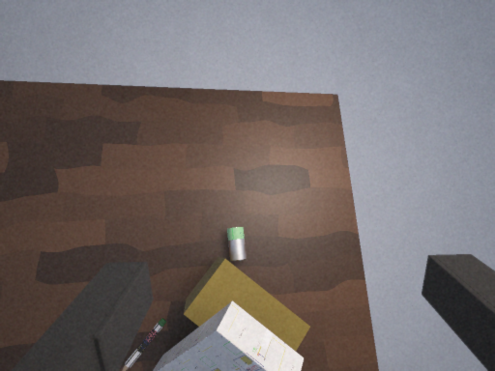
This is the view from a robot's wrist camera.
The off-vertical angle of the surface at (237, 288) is 90°.
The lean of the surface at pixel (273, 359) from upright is 56°.
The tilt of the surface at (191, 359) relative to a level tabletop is 56°.
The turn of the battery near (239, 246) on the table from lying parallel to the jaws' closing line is 85°.
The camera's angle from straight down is 17°.
